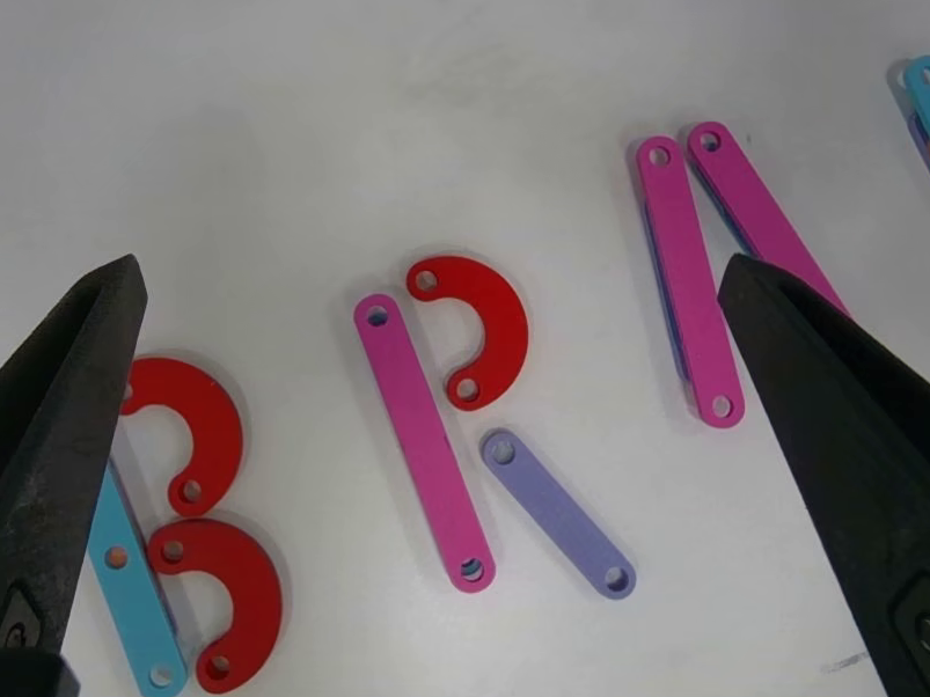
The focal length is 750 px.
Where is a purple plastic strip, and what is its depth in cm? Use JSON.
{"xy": [585, 545], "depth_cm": 31.7}
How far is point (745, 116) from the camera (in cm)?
34.6
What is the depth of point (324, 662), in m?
0.311
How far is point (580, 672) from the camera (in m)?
0.314
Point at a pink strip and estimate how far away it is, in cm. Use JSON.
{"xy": [404, 389], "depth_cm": 31.6}
